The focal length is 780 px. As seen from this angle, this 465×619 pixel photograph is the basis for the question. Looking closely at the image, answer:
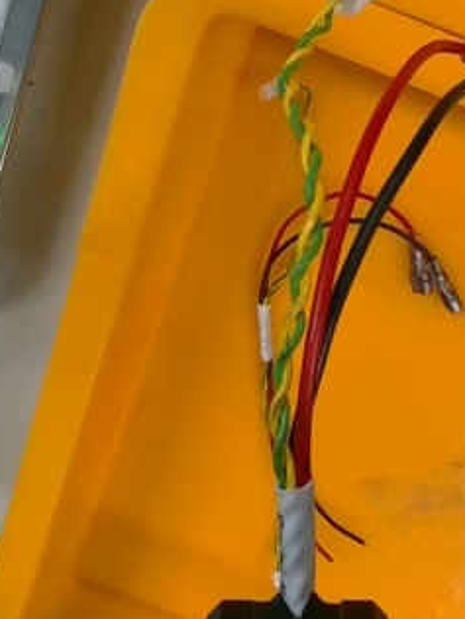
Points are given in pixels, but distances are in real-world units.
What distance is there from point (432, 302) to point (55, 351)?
0.132 meters

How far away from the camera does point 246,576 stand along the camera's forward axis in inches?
13.88

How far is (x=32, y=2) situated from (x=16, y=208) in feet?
0.299

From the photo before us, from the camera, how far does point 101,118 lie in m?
0.282

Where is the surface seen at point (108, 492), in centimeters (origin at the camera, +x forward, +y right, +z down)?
(35.0, -5.3, 7.9)

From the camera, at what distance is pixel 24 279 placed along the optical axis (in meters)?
0.317

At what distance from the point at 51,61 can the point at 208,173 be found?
0.225 ft

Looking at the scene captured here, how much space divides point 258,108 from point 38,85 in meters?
0.082

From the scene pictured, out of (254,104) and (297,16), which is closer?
(297,16)

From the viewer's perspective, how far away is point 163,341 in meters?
0.312

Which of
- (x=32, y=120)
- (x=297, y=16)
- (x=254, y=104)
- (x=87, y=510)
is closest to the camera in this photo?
(x=297, y=16)

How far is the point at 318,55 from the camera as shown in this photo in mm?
252

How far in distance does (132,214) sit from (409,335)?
0.121m

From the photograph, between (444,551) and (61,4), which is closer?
(61,4)

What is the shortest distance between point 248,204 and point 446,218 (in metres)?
0.071

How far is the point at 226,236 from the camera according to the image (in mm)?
287

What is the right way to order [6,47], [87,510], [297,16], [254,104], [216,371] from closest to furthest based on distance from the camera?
[297,16], [6,47], [254,104], [216,371], [87,510]

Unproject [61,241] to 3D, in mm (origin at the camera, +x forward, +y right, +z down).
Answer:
(307, -66, -27)

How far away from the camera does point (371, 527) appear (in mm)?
327

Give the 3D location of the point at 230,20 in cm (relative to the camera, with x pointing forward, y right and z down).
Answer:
(19.4, -0.1, -7.4)

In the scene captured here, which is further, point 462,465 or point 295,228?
point 462,465

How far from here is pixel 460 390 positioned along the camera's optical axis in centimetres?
29.2

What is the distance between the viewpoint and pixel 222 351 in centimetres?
30.8
